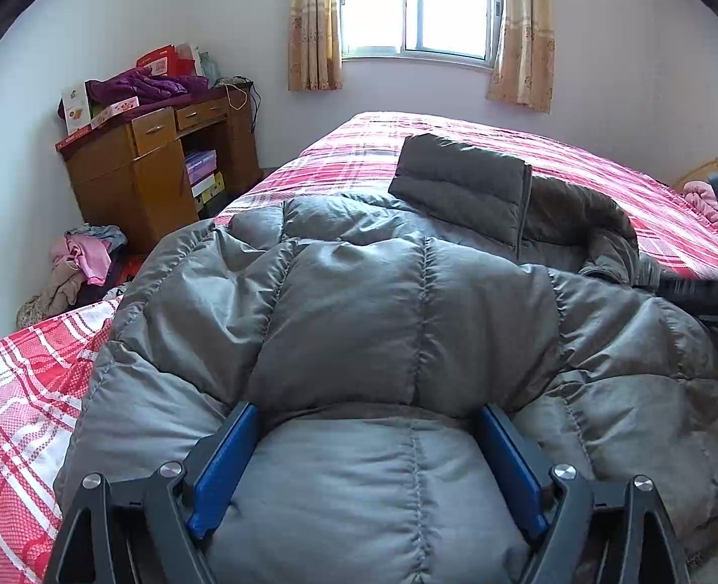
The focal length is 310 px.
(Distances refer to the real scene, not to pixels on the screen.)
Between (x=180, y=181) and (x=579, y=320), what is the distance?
156.8 cm

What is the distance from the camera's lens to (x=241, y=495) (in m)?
0.073

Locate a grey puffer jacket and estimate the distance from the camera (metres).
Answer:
(389, 302), 0.121 metres

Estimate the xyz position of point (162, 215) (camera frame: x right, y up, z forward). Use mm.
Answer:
(-882, 364, 1168)

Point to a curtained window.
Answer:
(412, 13)

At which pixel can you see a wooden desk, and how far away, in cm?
[151,161], 101.4 cm

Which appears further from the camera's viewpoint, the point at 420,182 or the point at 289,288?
the point at 420,182

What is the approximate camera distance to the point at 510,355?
0.111 m

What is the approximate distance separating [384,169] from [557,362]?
1.167 ft

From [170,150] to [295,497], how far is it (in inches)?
59.13

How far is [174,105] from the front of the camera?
1.040m

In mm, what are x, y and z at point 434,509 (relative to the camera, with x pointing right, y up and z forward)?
(21, -59, 68)

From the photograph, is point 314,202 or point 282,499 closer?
point 282,499

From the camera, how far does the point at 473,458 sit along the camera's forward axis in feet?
0.282

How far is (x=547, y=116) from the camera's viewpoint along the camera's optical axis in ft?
4.850

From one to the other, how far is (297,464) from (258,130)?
226.6cm

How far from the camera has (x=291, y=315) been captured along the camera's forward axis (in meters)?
0.126

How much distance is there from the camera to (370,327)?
11.7 cm

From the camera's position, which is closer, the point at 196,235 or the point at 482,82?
the point at 196,235

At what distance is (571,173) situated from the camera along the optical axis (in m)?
0.519
